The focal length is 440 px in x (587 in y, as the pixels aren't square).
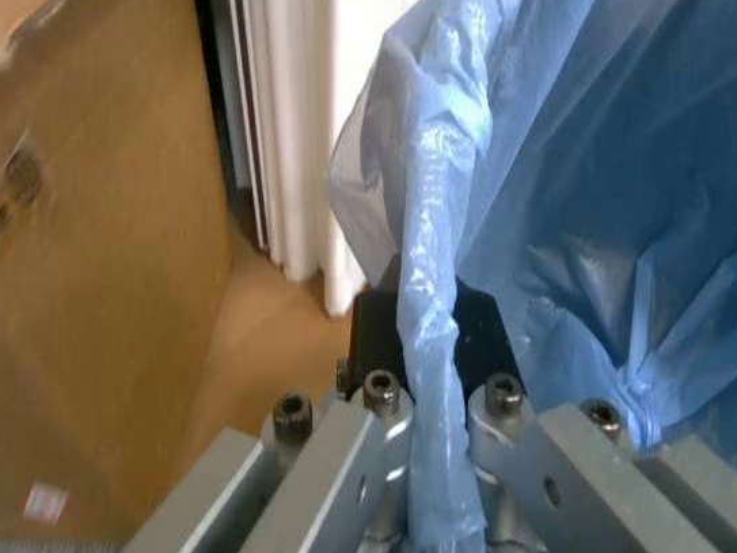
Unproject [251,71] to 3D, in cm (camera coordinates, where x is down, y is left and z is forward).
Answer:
(-18.9, 14.3, 54.4)

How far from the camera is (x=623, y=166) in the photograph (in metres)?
0.205

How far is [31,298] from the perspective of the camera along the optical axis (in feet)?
0.928

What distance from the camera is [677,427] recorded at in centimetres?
22.1

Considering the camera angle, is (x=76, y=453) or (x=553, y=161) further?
(x=76, y=453)

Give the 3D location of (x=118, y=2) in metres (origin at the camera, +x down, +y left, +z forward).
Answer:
(-0.160, 0.194, 0.346)

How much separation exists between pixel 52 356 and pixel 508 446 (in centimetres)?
33.0

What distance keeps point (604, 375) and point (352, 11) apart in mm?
340

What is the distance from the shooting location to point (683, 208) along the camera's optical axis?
206 mm

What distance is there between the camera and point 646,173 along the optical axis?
0.204 metres

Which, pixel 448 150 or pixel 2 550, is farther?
pixel 2 550

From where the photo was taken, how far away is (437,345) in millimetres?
96

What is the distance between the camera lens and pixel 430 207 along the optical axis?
0.100 m

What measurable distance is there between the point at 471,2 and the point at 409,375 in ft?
0.259

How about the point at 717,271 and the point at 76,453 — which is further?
the point at 76,453

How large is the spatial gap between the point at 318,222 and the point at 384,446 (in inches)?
20.75

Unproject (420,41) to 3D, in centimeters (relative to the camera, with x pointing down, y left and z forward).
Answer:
(-5.1, -1.5, 12.7)

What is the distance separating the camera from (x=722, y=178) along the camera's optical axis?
0.626 ft

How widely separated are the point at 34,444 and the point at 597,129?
41.7 centimetres

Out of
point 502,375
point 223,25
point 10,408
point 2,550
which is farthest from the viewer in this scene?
point 223,25

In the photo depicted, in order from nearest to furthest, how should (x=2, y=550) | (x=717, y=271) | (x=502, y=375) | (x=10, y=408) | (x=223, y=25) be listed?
(x=502, y=375) → (x=717, y=271) → (x=10, y=408) → (x=2, y=550) → (x=223, y=25)

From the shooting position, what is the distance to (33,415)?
0.319 meters

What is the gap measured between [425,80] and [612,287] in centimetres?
17.3
